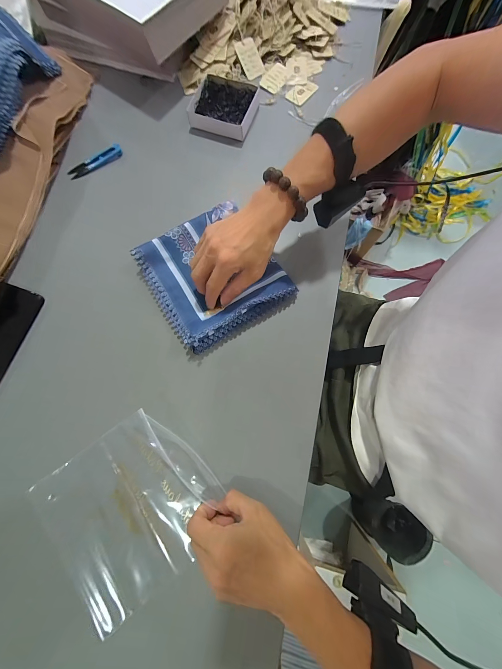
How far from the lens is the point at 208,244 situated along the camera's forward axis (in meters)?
0.304

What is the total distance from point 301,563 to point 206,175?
1.951 ft

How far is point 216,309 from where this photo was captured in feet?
1.194

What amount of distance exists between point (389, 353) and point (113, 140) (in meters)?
0.610

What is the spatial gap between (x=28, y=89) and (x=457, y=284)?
0.700 meters

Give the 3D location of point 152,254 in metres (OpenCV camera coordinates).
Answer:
(-0.150, -0.122, 0.375)

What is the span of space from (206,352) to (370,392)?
0.896 feet

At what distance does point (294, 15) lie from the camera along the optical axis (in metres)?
0.475

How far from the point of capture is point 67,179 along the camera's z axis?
0.438m

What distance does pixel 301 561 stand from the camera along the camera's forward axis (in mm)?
256

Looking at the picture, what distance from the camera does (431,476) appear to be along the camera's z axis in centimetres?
29.5

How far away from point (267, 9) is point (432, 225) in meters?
1.118

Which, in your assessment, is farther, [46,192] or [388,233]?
[388,233]

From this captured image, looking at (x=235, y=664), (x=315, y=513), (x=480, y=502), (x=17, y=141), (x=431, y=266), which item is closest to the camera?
(x=480, y=502)

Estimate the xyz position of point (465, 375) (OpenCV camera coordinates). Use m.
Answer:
(0.227, 0.043, 0.261)

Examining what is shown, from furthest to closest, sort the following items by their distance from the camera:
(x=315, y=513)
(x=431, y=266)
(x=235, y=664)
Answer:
(x=431, y=266), (x=315, y=513), (x=235, y=664)

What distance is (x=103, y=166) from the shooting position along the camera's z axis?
17.25 inches

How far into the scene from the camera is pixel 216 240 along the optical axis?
301 mm

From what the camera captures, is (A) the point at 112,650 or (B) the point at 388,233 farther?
(B) the point at 388,233

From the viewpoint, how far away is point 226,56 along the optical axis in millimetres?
476

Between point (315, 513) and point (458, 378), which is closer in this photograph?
point (458, 378)

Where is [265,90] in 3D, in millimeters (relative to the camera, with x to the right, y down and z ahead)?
(28, -469, 474)

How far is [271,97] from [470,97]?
1.188 feet
